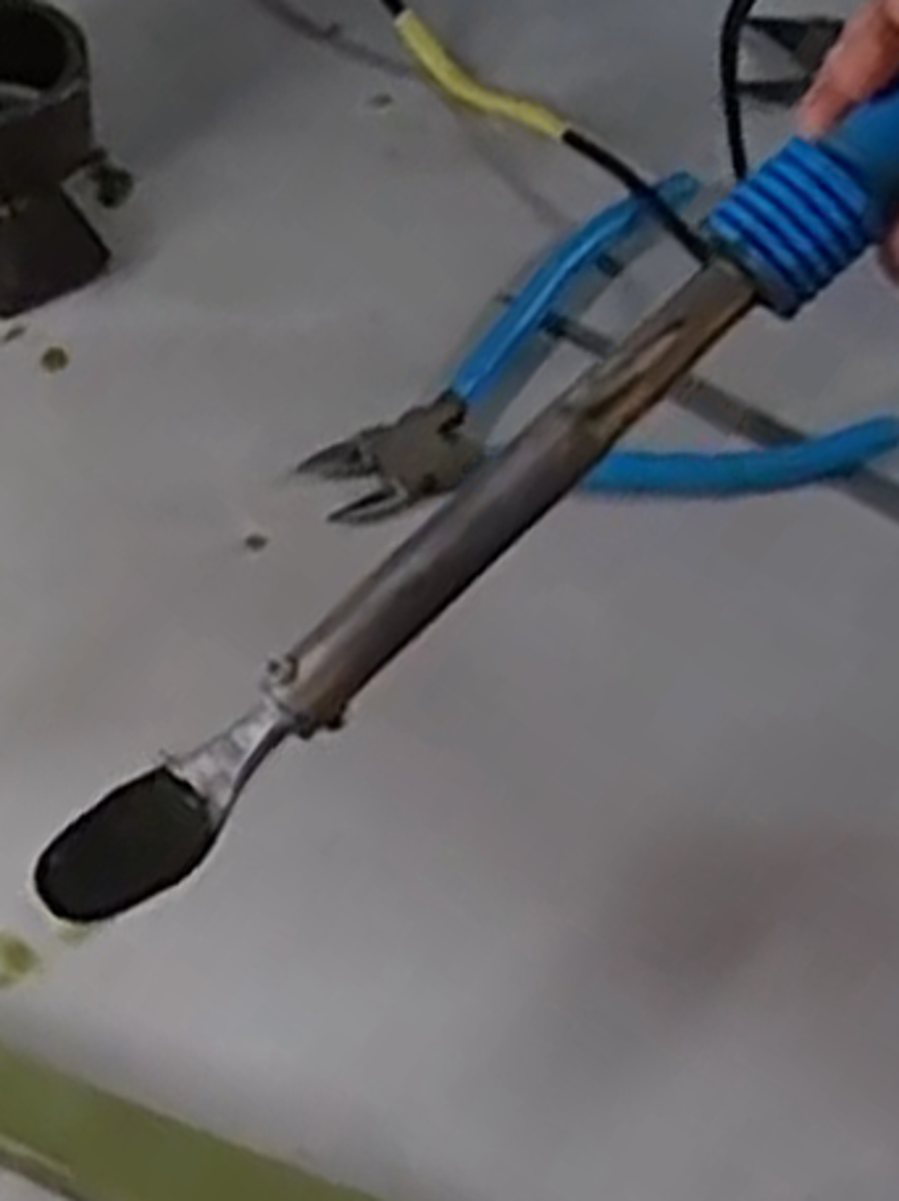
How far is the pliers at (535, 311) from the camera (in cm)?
55.1
